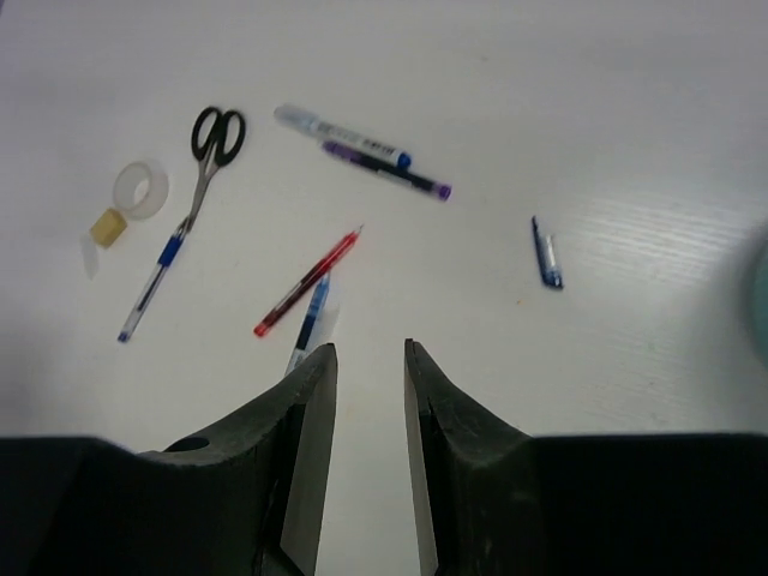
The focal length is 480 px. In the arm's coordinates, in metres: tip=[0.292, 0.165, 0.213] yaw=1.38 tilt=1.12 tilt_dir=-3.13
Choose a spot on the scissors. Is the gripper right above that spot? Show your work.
Scissors: pixel (211, 156)
Where the gripper would land: (484, 370)
Gap right in the image ≈ -0.233 m
Gap up in the image ≈ 0.196 m
Image right, in the arm's axes = (cos(yaw), sin(yaw)) = (cos(1.38), sin(1.38)) = (0.190, 0.982)
Image up, in the arm's axes = (-sin(yaw), cos(yaw)) = (-0.982, 0.190)
Move = gap right × image right + gap up × image up = -0.233 × (0.190, 0.982) + 0.196 × (-0.982, 0.190) = (-0.237, -0.192) m
Goal = tip + move = (0.292, 0.165) + (-0.237, -0.192) = (0.055, -0.027) m
Length of the move = √((-0.237)² + (-0.192)²) = 0.305 m
Lined up (within 0.02 m)? 0.305 ≥ 0.02, so no
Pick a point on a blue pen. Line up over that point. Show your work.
Blue pen: pixel (318, 293)
Where the gripper would land: (484, 370)
Gap right in the image ≈ -0.123 m
Gap up in the image ≈ 0.061 m
Image right, in the arm's axes = (cos(yaw), sin(yaw)) = (cos(1.38), sin(1.38)) = (0.190, 0.982)
Image up, in the arm's axes = (-sin(yaw), cos(yaw)) = (-0.982, 0.190)
Move = gap right × image right + gap up × image up = -0.123 × (0.190, 0.982) + 0.061 × (-0.982, 0.190) = (-0.083, -0.109) m
Goal = tip + move = (0.292, 0.165) + (-0.083, -0.109) = (0.209, 0.056) m
Length of the move = √((-0.083)² + (-0.109)²) = 0.137 m
Lined up already (within 0.02 m)? 0.137 ≥ 0.02, so no
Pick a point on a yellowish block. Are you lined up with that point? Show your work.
Yellowish block: pixel (111, 225)
Where the gripper would land: (484, 370)
Gap right in the image ≈ -0.348 m
Gap up in the image ≈ 0.146 m
Image right, in the arm's axes = (cos(yaw), sin(yaw)) = (cos(1.38), sin(1.38)) = (0.190, 0.982)
Image up, in the arm's axes = (-sin(yaw), cos(yaw)) = (-0.982, 0.190)
Move = gap right × image right + gap up × image up = -0.348 × (0.190, 0.982) + 0.146 × (-0.982, 0.190) = (-0.209, -0.314) m
Goal = tip + move = (0.292, 0.165) + (-0.209, -0.314) = (0.083, -0.149) m
Length of the move = √((-0.209)² + (-0.314)²) = 0.377 m
Lined up (within 0.02 m)? 0.377 ≥ 0.02, so no
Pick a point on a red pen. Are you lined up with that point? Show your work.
Red pen: pixel (345, 245)
Where the gripper would land: (484, 370)
Gap right in the image ≈ -0.099 m
Gap up in the image ≈ 0.096 m
Image right, in the arm's axes = (cos(yaw), sin(yaw)) = (cos(1.38), sin(1.38)) = (0.190, 0.982)
Image up, in the arm's axes = (-sin(yaw), cos(yaw)) = (-0.982, 0.190)
Move = gap right × image right + gap up × image up = -0.099 × (0.190, 0.982) + 0.096 × (-0.982, 0.190) = (-0.113, -0.079) m
Goal = tip + move = (0.292, 0.165) + (-0.113, -0.079) = (0.179, 0.086) m
Length of the move = √((-0.113)² + (-0.079)²) = 0.138 m
Lined up (within 0.02 m)? 0.138 ≥ 0.02, so no
